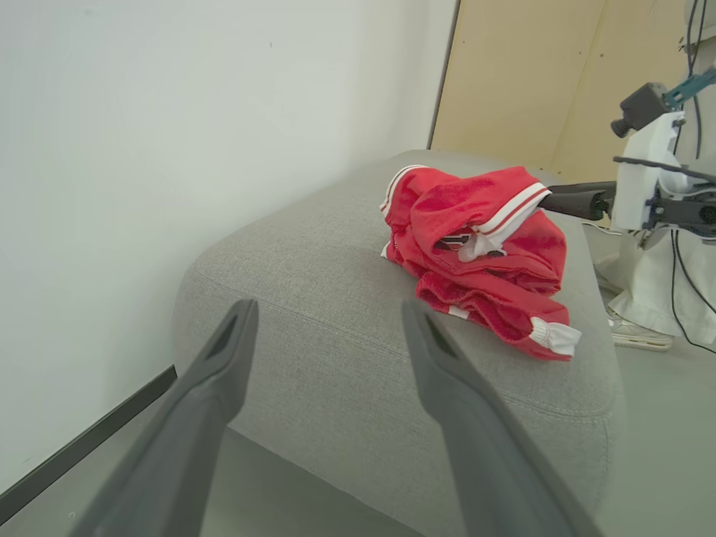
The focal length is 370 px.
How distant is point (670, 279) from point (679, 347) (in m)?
0.277

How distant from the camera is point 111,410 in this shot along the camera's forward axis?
0.567 meters

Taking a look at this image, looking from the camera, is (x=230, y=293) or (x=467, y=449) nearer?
(x=467, y=449)

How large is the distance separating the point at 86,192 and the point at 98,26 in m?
0.188

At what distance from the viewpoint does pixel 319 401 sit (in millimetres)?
390

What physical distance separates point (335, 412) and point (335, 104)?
2.399 ft

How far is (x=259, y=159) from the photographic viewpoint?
0.686m

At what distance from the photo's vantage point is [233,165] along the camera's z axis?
0.630 m

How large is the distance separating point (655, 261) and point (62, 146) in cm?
118.8

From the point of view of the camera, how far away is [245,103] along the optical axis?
60.1 centimetres

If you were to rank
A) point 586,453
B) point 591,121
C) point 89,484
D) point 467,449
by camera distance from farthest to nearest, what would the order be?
point 591,121 > point 89,484 > point 586,453 > point 467,449

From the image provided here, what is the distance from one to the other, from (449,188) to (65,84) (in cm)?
41.8

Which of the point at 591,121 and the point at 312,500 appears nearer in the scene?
the point at 312,500

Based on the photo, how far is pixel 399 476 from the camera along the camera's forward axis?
37.9 cm

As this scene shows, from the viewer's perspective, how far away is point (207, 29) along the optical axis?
48.2cm

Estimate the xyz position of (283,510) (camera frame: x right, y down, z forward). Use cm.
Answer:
(-10.6, 34.9, 52.0)

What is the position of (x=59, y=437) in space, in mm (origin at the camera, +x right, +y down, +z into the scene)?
(-432, 246, 492)

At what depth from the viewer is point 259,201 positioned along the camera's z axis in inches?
28.88

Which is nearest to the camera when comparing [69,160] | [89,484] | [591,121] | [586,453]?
[586,453]

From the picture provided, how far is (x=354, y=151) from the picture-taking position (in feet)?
3.490

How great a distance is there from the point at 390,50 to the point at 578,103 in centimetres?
106.7

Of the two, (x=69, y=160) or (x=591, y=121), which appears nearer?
(x=69, y=160)

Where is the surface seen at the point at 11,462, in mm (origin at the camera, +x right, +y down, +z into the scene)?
(-456, 257, 435)
